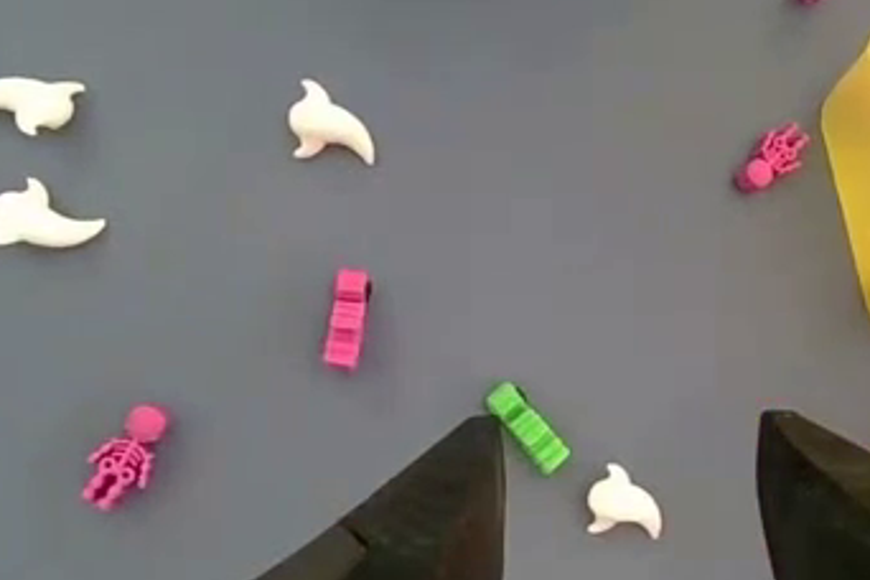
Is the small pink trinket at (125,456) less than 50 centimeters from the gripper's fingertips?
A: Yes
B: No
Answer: A
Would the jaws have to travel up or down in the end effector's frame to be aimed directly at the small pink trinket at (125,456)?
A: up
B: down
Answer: B
